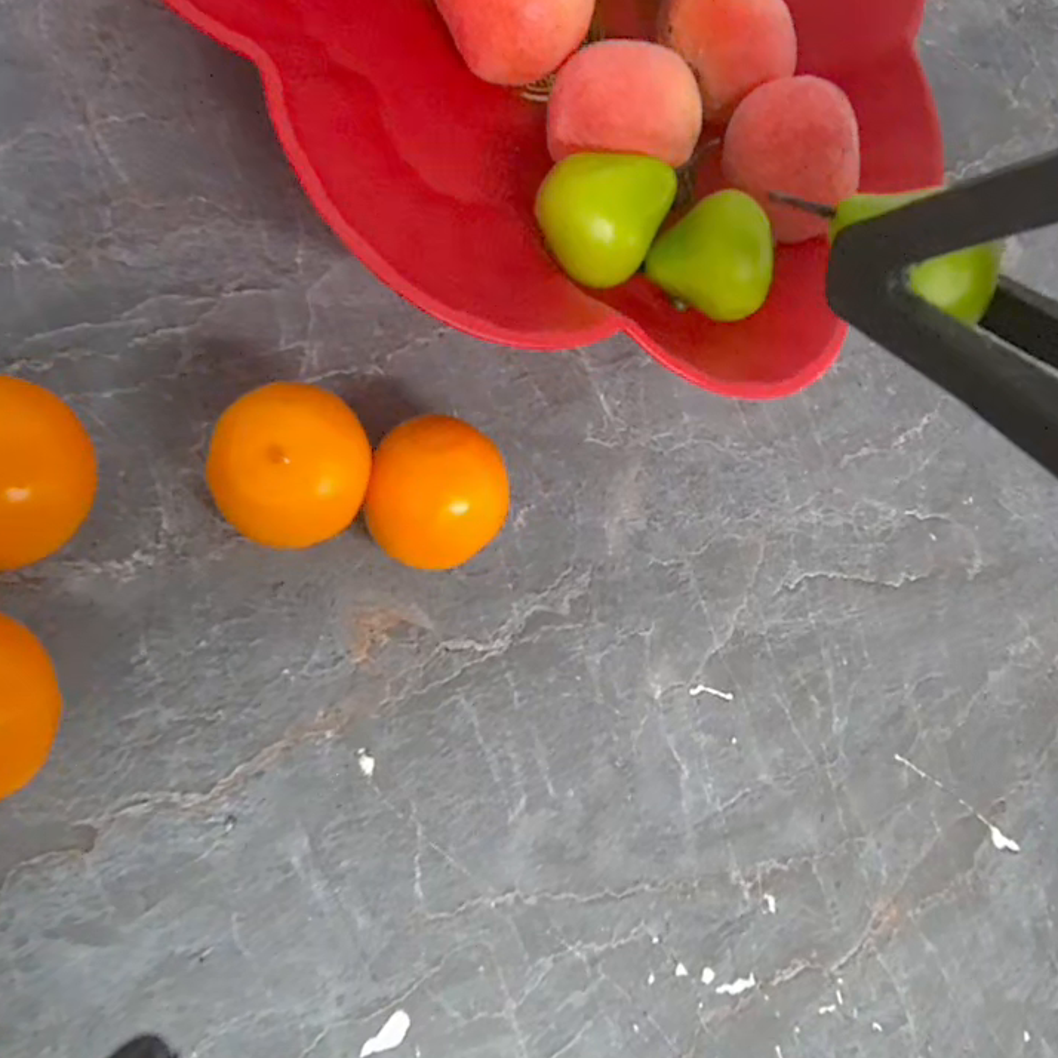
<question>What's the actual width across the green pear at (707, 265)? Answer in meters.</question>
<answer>0.030</answer>
